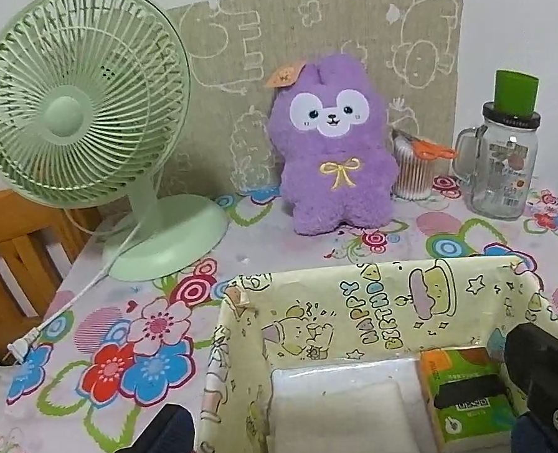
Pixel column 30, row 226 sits 55 centimetres from the camera.
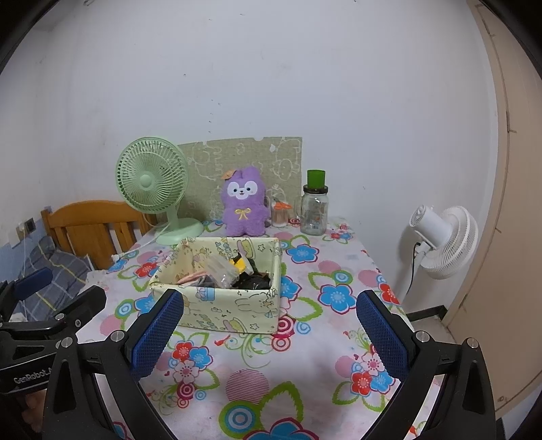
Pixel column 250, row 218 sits 60 centimetres from the camera.
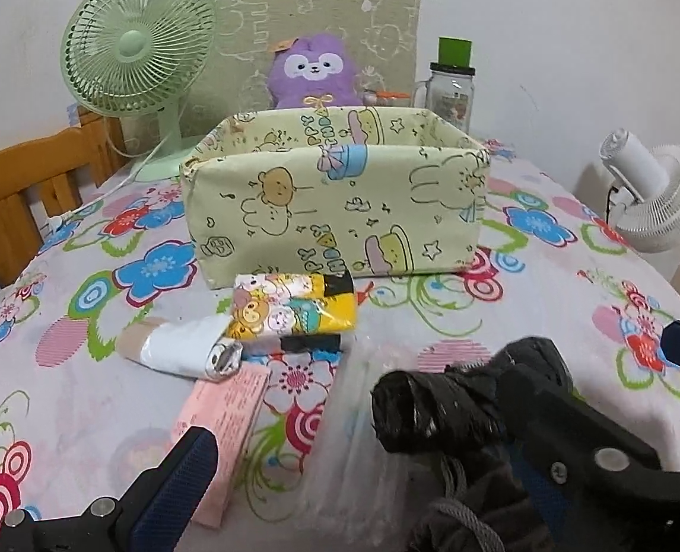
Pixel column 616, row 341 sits 21 centimetres from the camera.
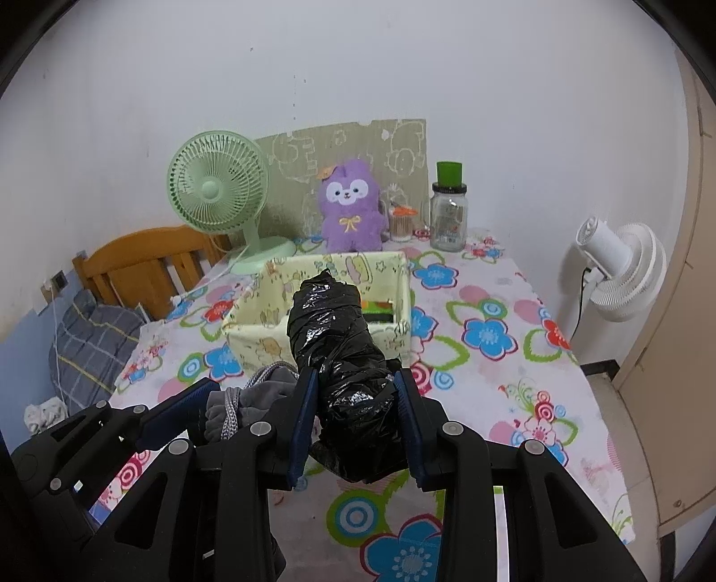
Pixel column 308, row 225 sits 70 centimetres from the camera.
